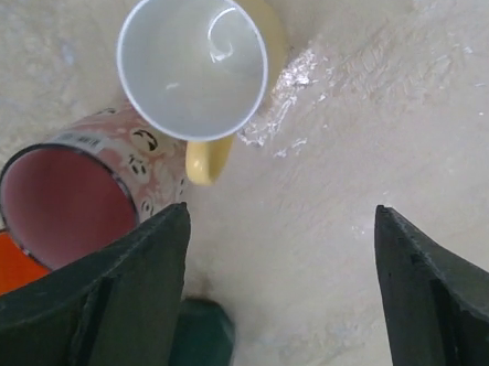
Operator: Answer true or false: the yellow mug at x=203, y=34 is to the right of the pink cup at x=93, y=180.
Robot: True.
Operator: A person facing the same way as the camera: which side of the pink cup at x=93, y=180 is the yellow mug at x=203, y=34 on for them, right or left?
Robot: Right.
Operator: Taking the top-left corner as the origin, which would have the maximum y pixel coordinate, the yellow mug at x=203, y=34 or the pink cup at x=93, y=180?
Robot: The pink cup.
